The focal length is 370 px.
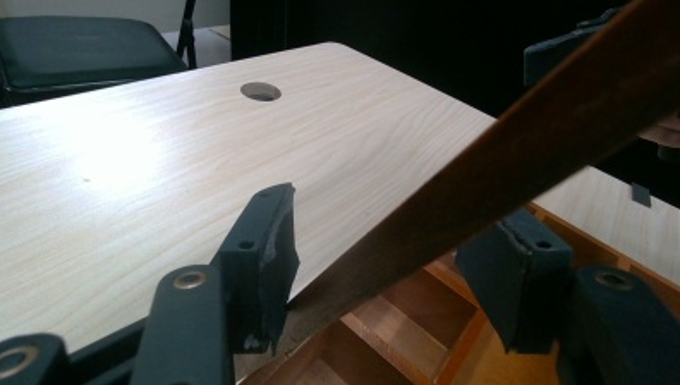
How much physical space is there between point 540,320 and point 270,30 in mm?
1503

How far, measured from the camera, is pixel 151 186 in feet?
0.992

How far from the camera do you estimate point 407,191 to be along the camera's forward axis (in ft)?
1.209

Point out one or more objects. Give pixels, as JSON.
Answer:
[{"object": "lid", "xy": [533, 146]}]

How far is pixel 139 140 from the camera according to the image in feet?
1.122

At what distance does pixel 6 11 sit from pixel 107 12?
1.109 ft

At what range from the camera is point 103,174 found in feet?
0.987

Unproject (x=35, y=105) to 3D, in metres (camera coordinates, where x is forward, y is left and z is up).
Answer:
(0.348, 0.287, 0.082)

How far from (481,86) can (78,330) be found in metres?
0.974

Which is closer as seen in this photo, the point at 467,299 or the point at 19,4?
the point at 467,299

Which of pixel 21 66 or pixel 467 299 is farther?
pixel 21 66

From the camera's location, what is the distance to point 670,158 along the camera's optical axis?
0.274m

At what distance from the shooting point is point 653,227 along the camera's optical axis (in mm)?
410

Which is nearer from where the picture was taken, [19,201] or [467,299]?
[467,299]

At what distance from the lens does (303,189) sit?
337mm

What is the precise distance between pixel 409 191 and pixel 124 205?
248 mm

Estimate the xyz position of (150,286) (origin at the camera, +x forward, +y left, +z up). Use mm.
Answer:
(237, 121, -59)

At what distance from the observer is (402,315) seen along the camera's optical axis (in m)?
0.260
